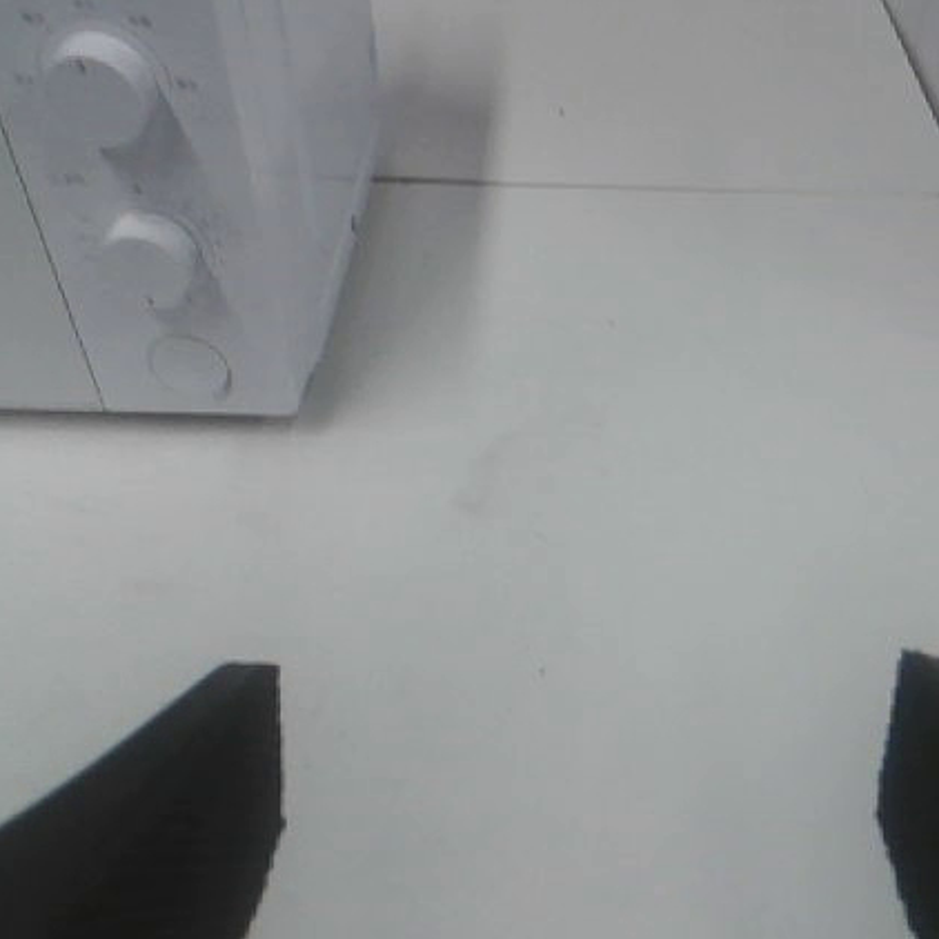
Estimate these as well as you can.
Does the microwave seen at (116, 181) lie on the left-hand or right-hand side of the gripper? Answer: left
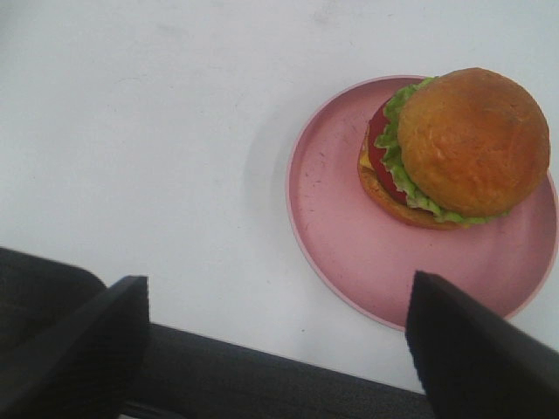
Does the burger seen at (458, 147) lie on the left-hand or right-hand side of the gripper? Answer: right
